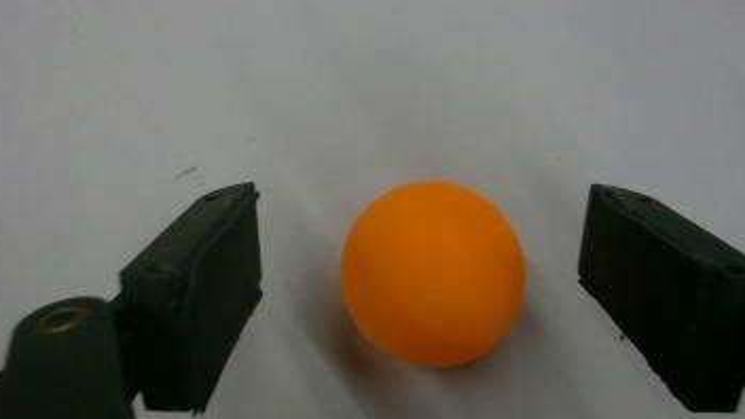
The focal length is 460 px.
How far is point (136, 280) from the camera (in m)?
0.062
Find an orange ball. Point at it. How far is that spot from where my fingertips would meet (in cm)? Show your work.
Where the fingertips would meet: at (418, 210), depth ≈ 11.2 cm
Orange ball: at (434, 274), depth ≈ 8.7 cm
Ahead = object depth − fingertip depth = 8.7 − 11.2 = -2.5 cm
Right of the fingertips ≈ 0.1 cm
Down from the fingertips ≈ 1.1 cm
Straight-line distance = √(ahead² + right² + down²) = √((-2.5)² + 0.1² + 1.1²) = 2.7 cm
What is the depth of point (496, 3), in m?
0.155
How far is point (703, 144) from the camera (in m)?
0.142
